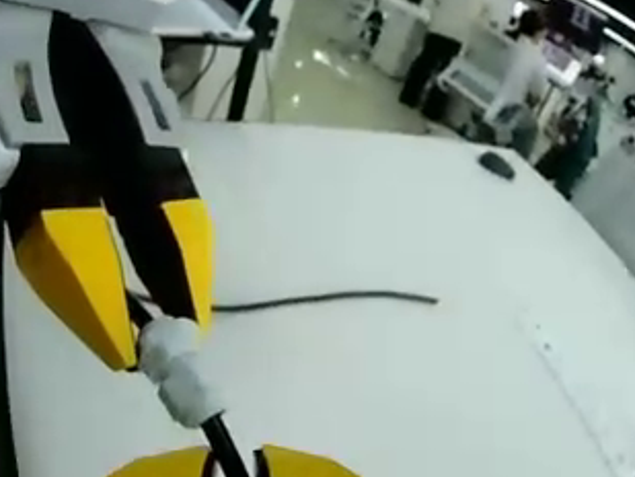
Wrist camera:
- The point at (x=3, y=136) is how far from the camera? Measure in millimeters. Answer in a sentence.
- The z-distance from the camera to the point at (x=3, y=136) is 94 mm.
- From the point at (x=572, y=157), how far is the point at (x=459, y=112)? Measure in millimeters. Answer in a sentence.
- A string stretched from the point at (x=572, y=157) to the point at (x=459, y=112) would measure 1330 mm.
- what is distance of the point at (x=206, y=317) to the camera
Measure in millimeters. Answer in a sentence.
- Along the camera's viewing axis, the point at (x=206, y=317) is 133 mm out.
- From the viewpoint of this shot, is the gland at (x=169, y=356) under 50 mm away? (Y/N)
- N
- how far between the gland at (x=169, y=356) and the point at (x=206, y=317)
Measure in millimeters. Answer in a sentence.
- The segment joining the gland at (x=169, y=356) and the point at (x=206, y=317) has a length of 24 mm.
